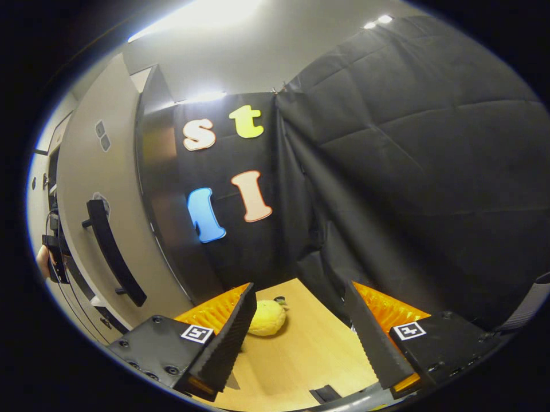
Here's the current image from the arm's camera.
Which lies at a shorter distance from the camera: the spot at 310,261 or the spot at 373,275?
the spot at 373,275
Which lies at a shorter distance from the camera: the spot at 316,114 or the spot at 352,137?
the spot at 352,137
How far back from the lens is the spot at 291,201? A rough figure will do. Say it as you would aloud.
one thousand seventy-five millimetres
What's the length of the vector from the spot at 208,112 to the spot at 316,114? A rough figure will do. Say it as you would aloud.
six hundred eighty-four millimetres
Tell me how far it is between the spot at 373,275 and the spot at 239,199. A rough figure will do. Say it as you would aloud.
eight hundred twenty-six millimetres
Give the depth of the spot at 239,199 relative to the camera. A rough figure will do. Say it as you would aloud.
one thousand twenty-one millimetres
